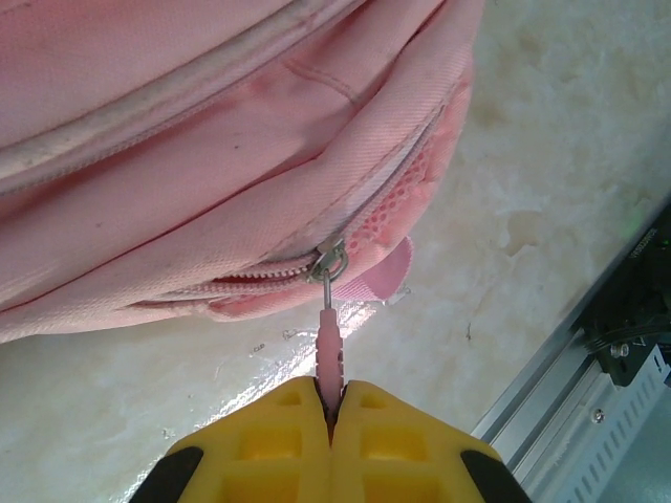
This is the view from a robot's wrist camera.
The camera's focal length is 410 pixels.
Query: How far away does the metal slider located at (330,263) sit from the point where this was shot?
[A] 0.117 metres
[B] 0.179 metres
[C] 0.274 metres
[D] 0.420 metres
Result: [A] 0.117 metres
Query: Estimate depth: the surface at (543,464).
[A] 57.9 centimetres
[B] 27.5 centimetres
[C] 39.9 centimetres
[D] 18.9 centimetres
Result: [B] 27.5 centimetres
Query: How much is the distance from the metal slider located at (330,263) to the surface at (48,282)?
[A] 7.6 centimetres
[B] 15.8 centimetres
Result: [A] 7.6 centimetres
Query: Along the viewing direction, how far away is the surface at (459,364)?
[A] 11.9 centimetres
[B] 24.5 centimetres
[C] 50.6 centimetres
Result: [B] 24.5 centimetres
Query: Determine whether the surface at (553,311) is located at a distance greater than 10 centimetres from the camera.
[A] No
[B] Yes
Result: [B] Yes
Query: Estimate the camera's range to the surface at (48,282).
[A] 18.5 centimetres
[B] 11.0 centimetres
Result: [B] 11.0 centimetres
